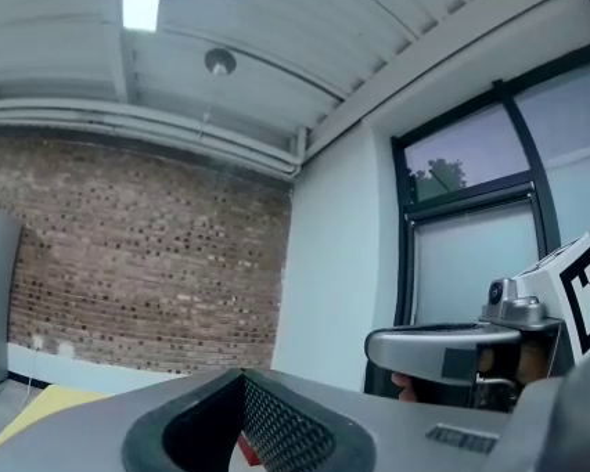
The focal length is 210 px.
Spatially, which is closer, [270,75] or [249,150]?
[270,75]

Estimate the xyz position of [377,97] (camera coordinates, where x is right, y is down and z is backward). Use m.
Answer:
(0.639, -1.016, -1.453)

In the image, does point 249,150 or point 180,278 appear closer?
point 180,278

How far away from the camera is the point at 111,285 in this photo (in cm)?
123.8

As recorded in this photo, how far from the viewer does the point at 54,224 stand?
103.3cm

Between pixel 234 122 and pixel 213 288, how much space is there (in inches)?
65.81

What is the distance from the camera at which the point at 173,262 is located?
1.580 metres

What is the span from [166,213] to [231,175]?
2.538 feet

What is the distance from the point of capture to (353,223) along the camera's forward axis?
1.552 m

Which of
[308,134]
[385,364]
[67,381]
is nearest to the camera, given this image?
[385,364]

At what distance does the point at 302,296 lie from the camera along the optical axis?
5.999ft

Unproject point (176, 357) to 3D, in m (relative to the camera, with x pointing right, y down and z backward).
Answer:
(-0.990, 1.057, -1.413)

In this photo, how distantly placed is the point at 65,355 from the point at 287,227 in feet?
8.119

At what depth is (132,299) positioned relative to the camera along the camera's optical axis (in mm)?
1314

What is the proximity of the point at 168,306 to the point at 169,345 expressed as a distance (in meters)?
0.352

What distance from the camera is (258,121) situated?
6.488ft

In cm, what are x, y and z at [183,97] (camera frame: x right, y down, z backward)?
(-93.5, -132.4, -160.1)

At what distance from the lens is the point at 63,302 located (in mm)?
963

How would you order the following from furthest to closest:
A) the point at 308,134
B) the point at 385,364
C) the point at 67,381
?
1. the point at 308,134
2. the point at 67,381
3. the point at 385,364

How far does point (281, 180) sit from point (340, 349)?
1814 mm

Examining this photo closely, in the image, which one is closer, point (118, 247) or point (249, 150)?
point (118, 247)

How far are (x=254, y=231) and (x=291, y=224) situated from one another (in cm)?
44.2

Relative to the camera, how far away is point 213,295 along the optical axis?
1.721 m
